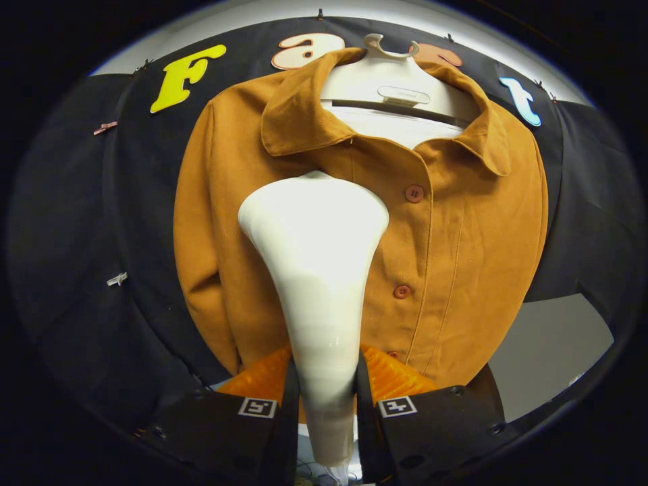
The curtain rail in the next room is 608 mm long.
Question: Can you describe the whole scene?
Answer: A brown-orange collared garment with buttons hangs on a white hanger in front of a black cloth backdrop, with colorful letters along the top. In front of it, a gripper with black and orange fingers holds a glossy white object that widens toward its upper end.

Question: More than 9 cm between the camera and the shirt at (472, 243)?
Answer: yes

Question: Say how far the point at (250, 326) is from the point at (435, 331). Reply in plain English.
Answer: Straight line: 18.5 cm.

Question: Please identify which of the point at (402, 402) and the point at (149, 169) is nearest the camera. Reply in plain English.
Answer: That would be the point at (402, 402).

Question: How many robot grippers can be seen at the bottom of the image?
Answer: There is one gripper.

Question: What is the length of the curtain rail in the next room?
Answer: 608 mm

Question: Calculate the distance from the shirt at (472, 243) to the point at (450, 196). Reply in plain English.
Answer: 5.3 cm

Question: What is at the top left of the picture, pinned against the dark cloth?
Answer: A yellow letter F

